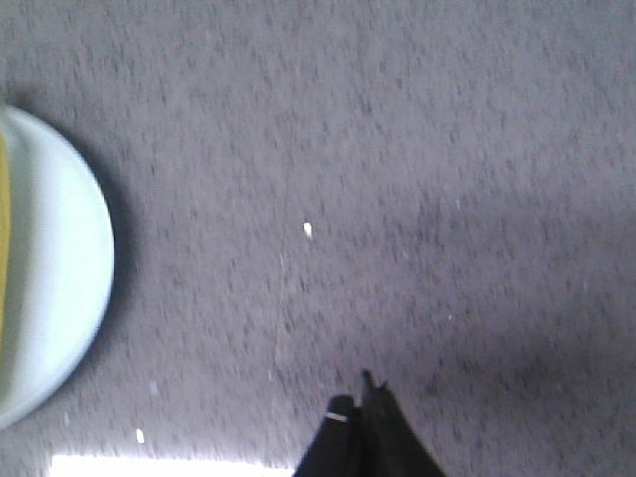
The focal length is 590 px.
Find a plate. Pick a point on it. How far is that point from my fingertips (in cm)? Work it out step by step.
Where the fingertips would meet: pixel (368, 440), depth ≈ 11.7 cm
Plate: pixel (62, 248), depth ≈ 32.7 cm
Forward = object depth − fingertip depth = 32.7 − 11.7 = 21.0 cm
Right of the fingertips ≈ -16.1 cm
Down from the fingertips ≈ -4.7 cm
Total distance = √(forward² + right² + down²) = √(21.0² + (-16.1)² + (-4.7)²) = 26.9 cm
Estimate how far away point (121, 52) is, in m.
0.351
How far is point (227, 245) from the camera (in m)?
0.329
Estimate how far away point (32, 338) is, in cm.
31.9
